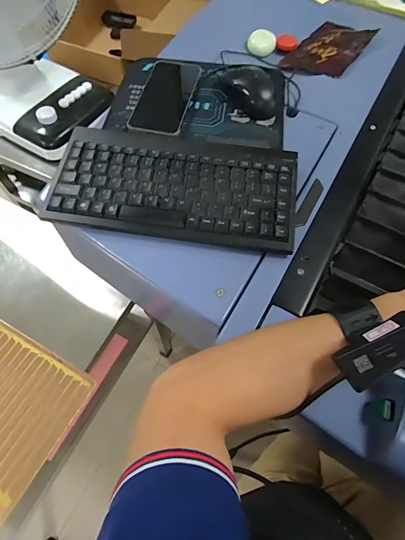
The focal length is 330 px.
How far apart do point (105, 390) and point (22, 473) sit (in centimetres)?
27.1

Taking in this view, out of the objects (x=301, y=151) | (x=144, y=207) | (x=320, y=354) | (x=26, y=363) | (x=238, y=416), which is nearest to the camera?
(x=238, y=416)

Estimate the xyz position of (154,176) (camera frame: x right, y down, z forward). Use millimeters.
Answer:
(-58, -114, 402)

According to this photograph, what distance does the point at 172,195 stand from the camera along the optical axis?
0.391 m

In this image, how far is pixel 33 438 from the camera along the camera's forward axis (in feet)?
1.789

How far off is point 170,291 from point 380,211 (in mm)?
288

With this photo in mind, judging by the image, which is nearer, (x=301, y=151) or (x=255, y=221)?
(x=255, y=221)

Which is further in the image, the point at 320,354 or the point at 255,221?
the point at 255,221

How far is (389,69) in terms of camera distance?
548 millimetres

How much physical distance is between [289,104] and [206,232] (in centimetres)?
28.2

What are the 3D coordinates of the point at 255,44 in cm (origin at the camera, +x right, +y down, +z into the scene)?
(9.8, -41.8, 60.7)

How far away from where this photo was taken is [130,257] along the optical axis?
377 mm

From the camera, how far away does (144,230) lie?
379 mm

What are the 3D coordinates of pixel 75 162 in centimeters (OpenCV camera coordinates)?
(-15.9, -13.4, 41.1)

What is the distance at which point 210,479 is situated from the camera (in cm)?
20.2

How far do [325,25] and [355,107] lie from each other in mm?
242

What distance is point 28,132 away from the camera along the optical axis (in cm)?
81.3

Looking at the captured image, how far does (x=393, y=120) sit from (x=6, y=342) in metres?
0.767

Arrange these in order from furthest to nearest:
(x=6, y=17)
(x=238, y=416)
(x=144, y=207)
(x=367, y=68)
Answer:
1. (x=6, y=17)
2. (x=367, y=68)
3. (x=144, y=207)
4. (x=238, y=416)

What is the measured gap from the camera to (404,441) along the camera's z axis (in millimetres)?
357

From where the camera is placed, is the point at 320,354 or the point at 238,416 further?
the point at 320,354

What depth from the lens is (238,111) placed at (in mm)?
494

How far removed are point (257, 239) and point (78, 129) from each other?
0.920ft
